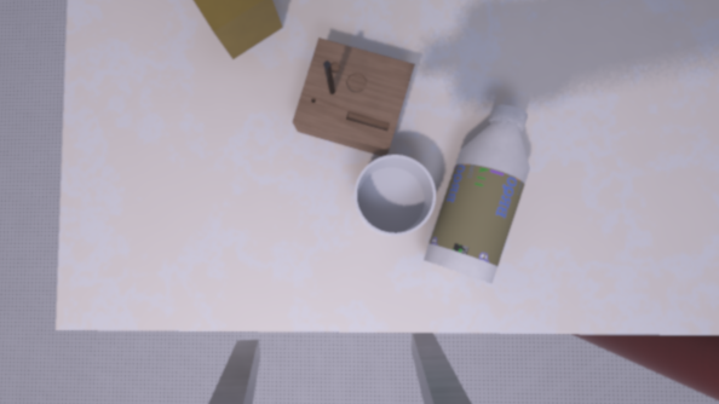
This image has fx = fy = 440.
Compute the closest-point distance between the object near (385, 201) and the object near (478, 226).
0.01 m.
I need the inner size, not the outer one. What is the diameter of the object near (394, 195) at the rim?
0.06 m.
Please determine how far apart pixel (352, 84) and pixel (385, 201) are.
0.11 m.
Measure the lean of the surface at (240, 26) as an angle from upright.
0 deg.
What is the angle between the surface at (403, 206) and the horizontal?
0 deg.
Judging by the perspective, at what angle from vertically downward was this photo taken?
5 deg.
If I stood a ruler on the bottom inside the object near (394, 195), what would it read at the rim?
0.05 m.
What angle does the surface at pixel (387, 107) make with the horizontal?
0 deg.
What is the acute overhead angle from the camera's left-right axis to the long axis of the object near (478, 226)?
71 deg.
